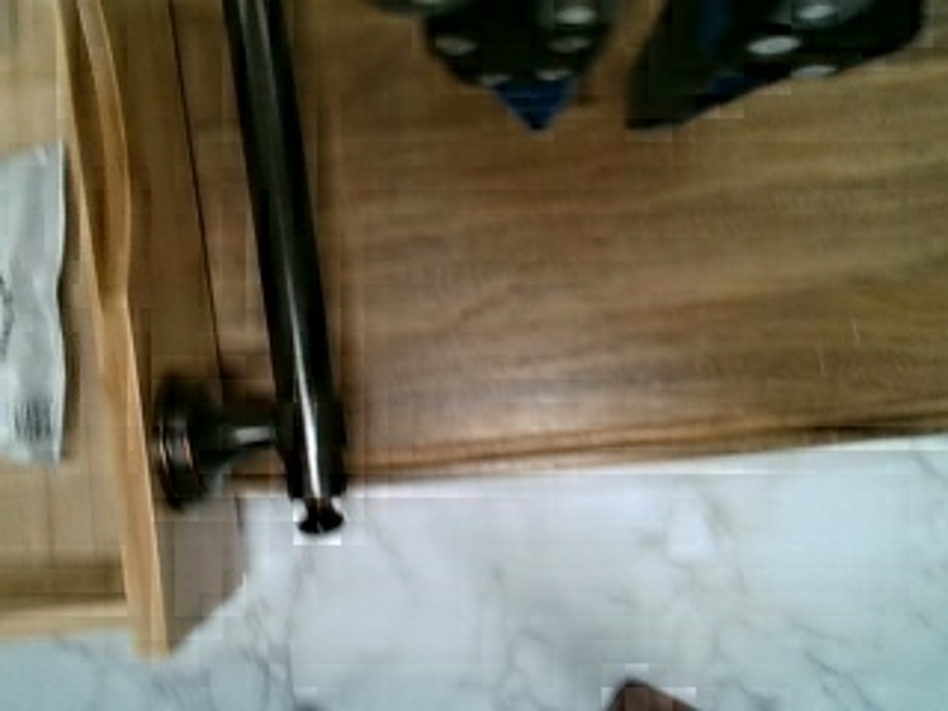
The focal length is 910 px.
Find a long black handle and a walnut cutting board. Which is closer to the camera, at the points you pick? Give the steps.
Long black handle: pixel (309, 416), depth ~ 31.6 cm
Walnut cutting board: pixel (730, 285), depth ~ 37.4 cm
Compare the depths: 31.6 < 37.4
Closer to the camera: long black handle
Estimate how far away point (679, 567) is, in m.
0.387
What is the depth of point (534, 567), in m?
0.393
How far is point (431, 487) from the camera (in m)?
0.397
